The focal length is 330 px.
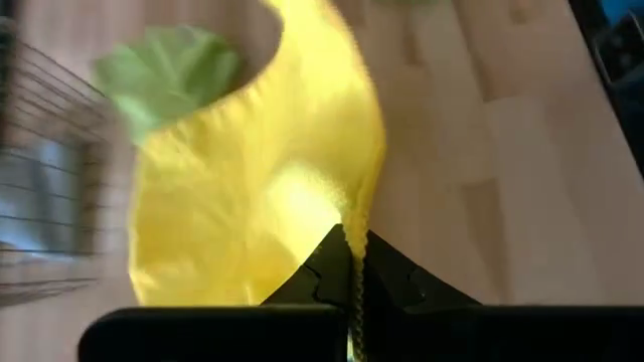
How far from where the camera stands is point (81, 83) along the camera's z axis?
1.497ft

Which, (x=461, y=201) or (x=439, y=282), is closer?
(x=439, y=282)

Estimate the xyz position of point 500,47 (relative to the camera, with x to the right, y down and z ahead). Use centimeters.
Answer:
(17.1, -13.2, 31.4)

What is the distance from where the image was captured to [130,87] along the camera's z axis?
41.0 centimetres

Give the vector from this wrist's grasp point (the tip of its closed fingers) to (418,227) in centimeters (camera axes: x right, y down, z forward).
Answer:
(7.5, 2.1, 18.6)

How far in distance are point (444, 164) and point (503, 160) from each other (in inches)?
1.99

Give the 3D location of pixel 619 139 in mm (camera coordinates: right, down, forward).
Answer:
(248, -37, 270)

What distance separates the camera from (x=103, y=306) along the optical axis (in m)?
0.364

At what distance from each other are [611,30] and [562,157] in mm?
127

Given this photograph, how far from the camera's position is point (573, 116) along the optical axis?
0.930 feet

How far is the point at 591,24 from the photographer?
0.296 metres

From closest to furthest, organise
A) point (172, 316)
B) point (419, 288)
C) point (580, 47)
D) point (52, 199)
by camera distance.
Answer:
point (172, 316) → point (419, 288) → point (580, 47) → point (52, 199)

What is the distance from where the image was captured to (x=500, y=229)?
278 millimetres

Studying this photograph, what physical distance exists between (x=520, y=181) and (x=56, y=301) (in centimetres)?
51.8

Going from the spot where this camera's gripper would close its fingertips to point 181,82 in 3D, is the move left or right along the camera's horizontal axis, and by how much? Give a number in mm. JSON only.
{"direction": "left", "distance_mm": 179}

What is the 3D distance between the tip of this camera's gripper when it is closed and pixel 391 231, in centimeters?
20.0

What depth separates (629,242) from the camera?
252 mm

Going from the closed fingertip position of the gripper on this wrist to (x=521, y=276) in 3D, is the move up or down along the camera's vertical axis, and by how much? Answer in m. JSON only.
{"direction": "down", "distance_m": 0.057}

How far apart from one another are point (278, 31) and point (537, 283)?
0.369 m

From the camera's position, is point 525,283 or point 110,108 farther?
point 110,108

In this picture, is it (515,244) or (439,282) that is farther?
(515,244)

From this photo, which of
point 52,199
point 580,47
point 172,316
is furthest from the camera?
point 52,199

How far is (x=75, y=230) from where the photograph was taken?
0.391 metres

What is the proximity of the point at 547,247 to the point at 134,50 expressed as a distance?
20.38 inches

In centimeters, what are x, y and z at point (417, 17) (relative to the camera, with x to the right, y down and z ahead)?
(9.9, -17.7, 34.4)

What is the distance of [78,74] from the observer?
18.16 inches

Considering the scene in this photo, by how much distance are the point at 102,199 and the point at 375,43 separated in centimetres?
37.5
